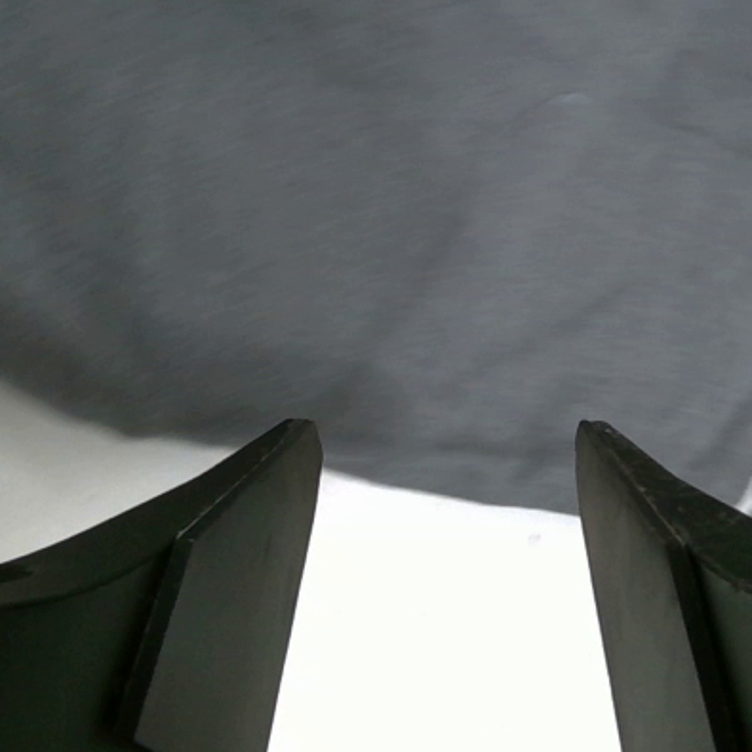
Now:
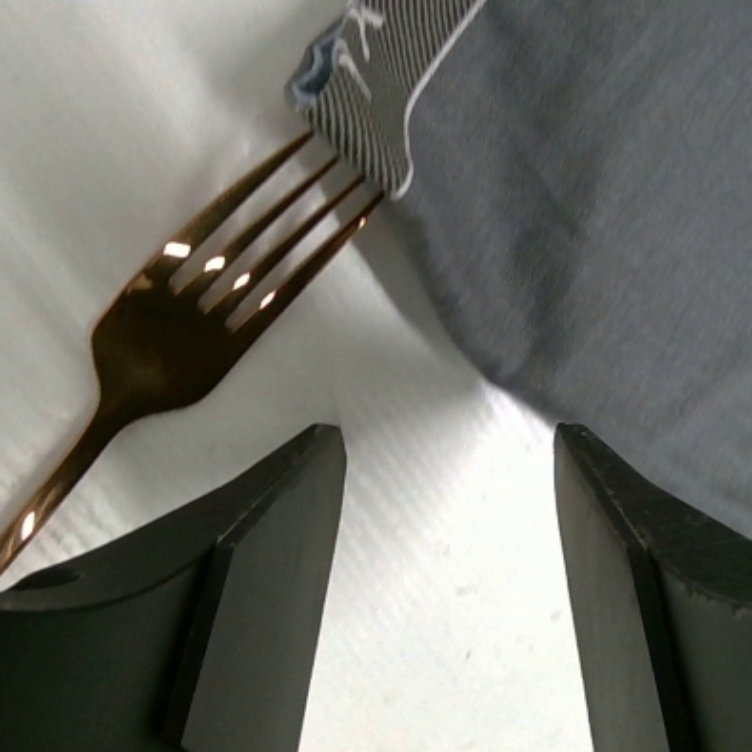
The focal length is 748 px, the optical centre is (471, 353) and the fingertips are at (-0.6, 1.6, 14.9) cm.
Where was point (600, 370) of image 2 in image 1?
[231, 387]
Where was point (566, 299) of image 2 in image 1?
[159, 337]
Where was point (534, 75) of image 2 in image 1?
[21, 145]
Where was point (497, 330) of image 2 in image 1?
[103, 388]
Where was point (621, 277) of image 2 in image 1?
[209, 296]
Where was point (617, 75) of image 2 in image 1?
[104, 117]
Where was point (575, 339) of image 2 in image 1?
[189, 369]
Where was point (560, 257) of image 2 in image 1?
[136, 301]
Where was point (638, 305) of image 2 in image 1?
[244, 315]
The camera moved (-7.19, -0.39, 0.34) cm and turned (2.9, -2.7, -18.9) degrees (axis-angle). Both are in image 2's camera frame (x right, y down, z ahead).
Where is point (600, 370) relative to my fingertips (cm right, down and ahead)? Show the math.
Same point in image 1: (231, 387)
Lens distortion: small
Without the rotation = (231, 387) rotated by (-2.9, 2.7, 18.9) degrees = (264, 351)
Shift in x = 264 - 600 = -336 px
Pixels from centre = 264 - 471 = -207 px
Depth = (focal length × move right - pixels from centre × move ahead) / shift = (748 × (-7.19) - (-207) × 0.34) / (-336) = (-5378.12 - (-70.38)) / (-336) = -5307.74 / (-336) = 15.8 cm
Right of the camera = (x - centre x) × depth / focal length = (600 - 471) × 15.8 / 748 = 2.7 cm
Down from the camera = (y - centre y) × depth / focal length = (370 - 353) × 15.8 / 748 = 0.4 cm
From the fingertips = (right, down, depth) - fingertips = (2.7, 0.4, 15.8) - (-0.6, 1.6, 14.9) = (3.3, -1.2, 0.9) cm
Between the fingers? no
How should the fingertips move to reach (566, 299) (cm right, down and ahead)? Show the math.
Same point in image 1: (159, 337)
Lens distortion: small
Without the rotation = (159, 337) rotated by (-2.9, 2.7, 18.9) degrees = (215, 282)
Shift in x = 215 - 566 = -351 px
Pixels from centre = 215 - 471 = -256 px
Depth = (focal length × move right - pixels from centre × move ahead) / shift = (748 × (-7.19) - (-256) × 0.34) / (-351) = (-5378.12 - (-87.04)) / (-351) = -5291.08 / (-351) = 15.1 cm
Right of the camera = (x - centre x) × depth / focal length = (566 - 471) × 15.1 / 748 = 1.9 cm
Down from the camera = (y - centre y) × depth / focal length = (299 - 353) × 15.1 / 748 = -1.1 cm
From the fingertips = (right, down, depth) - fingertips = (1.9, -1.1, 15.1) - (-0.6, 1.6, 14.9) = (2.5, -2.7, 0.2) cm
Between the fingers? no
